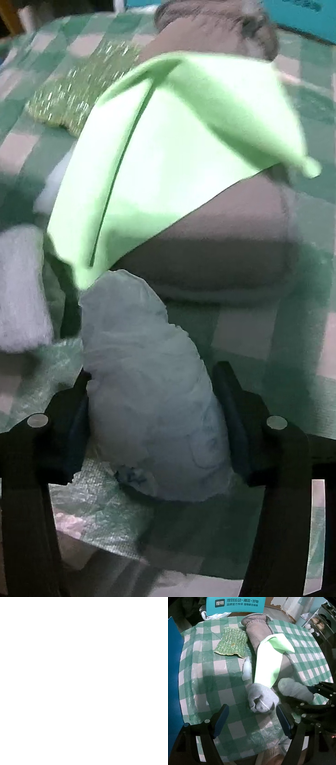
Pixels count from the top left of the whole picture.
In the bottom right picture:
For this image, determine the depth of the small white wad at pixel (247, 669). Report lengths in millimetres. -> It's roughly 173 millimeters from the lens.
How far is the checked tablecloth at pixel (211, 674) from me, looking through this camera? Report lengths in millimetres. -> The camera is 153 millimeters from the checked tablecloth at pixel (211, 674).
Which is closer to where the photo was taken from, the rolled grey sock at pixel (262, 697) or the brown-grey towel at pixel (259, 631)? -> The rolled grey sock sits closer.
Which has the larger depth value, the spot at pixel (237, 732) or the light green cloth at pixel (269, 661)? -> The light green cloth at pixel (269, 661) lies farther out.
Pick the farther one: the spot at pixel (225, 646) or the spot at pixel (290, 642). -> The spot at pixel (290, 642) is further away.
